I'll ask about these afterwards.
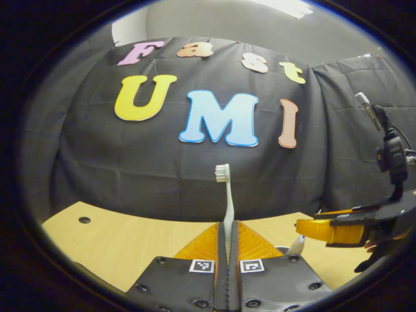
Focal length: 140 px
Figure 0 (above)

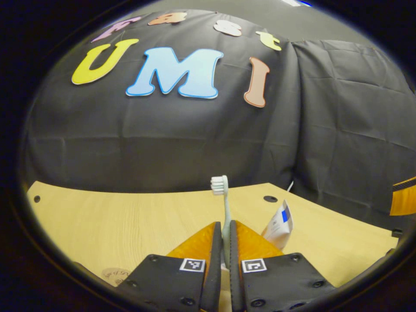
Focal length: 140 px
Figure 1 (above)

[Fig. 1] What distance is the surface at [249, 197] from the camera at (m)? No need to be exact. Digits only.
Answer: 0.49
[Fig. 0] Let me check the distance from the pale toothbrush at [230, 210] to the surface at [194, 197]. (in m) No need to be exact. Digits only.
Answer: 0.54
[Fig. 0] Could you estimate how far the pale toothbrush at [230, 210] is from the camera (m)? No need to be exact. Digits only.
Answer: 0.14
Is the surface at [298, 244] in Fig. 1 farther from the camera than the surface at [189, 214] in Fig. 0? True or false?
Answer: False
